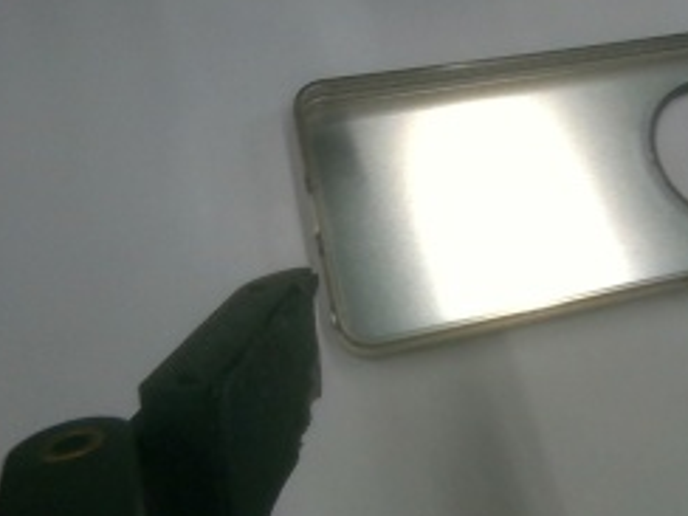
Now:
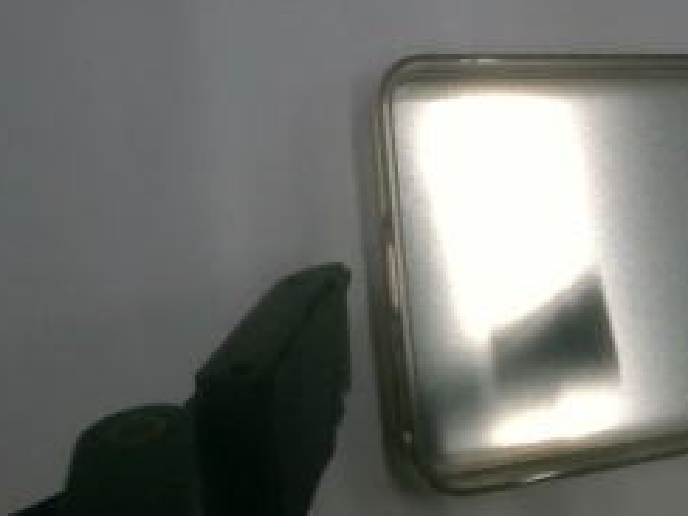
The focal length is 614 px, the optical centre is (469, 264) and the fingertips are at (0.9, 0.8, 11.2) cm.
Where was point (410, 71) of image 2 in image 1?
[313, 94]
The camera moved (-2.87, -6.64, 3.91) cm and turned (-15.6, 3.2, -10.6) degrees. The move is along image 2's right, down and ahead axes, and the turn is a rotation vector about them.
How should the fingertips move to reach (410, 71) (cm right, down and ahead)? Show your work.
Match in image 1: (313, 94)
Lens distortion: small
With the camera's turn undone = (313, 94) rotated by (15.6, -3.2, 10.6) degrees = (309, -145)
Parallax in y = -145 - 71 = -216 px
Pixels from centre = -145 - 264 = -409 px
Depth = (focal length * move down - pixels from centre * move ahead) / parallax = (614 * (-6.64) - (-409) * 3.91) / (-216) = (-4076.96 - (-1599.19)) / (-216) = -2477.77 / (-216) = 11.5 cm
Right of the camera = (x - centre x) * depth / focal length = (410 - 469) * 11.5 / 614 = -1.1 cm
Down from the camera = (y - centre y) * depth / focal length = (71 - 264) * 11.5 / 614 = -3.6 cm
Offset = (right, down, depth) - fingertips = (-1.1, -3.6, 11.5) - (0.9, 0.8, 11.2) = (-2.0, -4.4, 0.3) cm
Between the fingers? no
